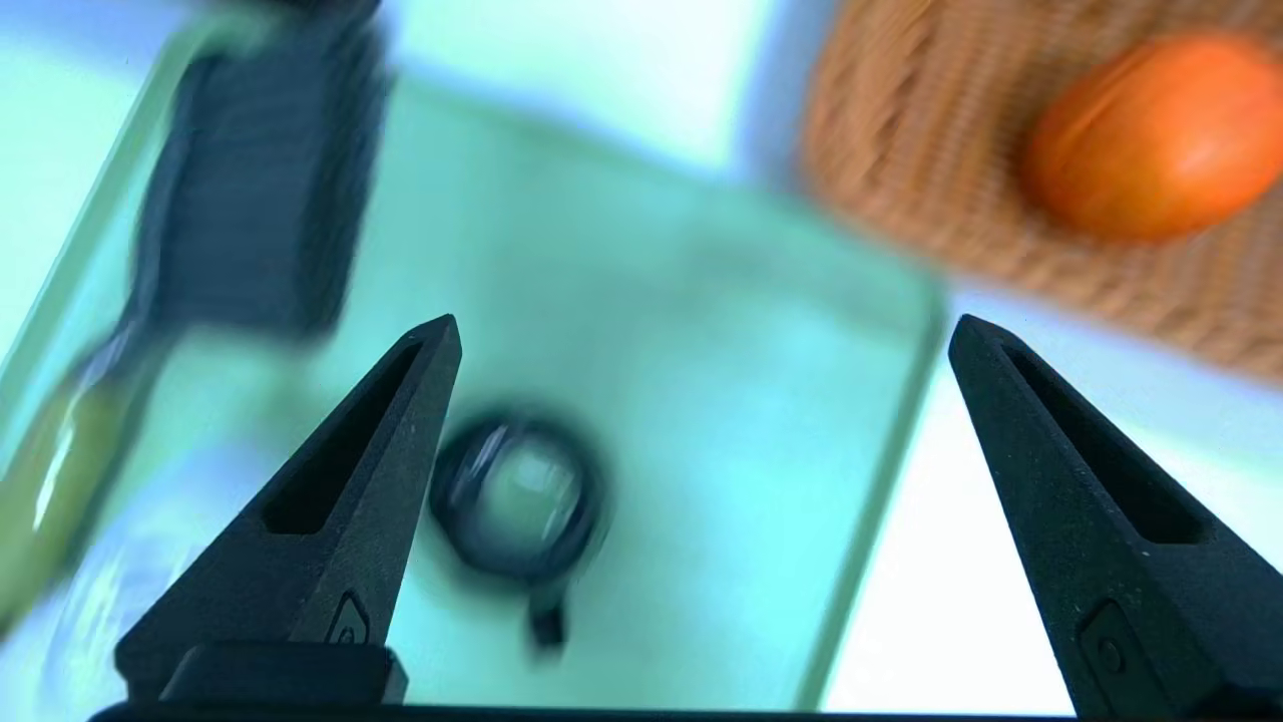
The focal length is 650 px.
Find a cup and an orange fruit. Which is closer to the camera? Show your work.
Cup: pixel (516, 497), depth ≈ 28.3 cm
Orange fruit: pixel (1154, 134), depth ≈ 21.7 cm
Comparison: 21.7 < 28.3
Answer: orange fruit
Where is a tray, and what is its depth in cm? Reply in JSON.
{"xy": [703, 252], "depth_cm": 29.5}
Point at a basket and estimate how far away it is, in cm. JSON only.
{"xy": [903, 179], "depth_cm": 28.8}
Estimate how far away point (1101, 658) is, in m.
0.075
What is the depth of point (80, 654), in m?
0.281
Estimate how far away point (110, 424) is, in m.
0.265
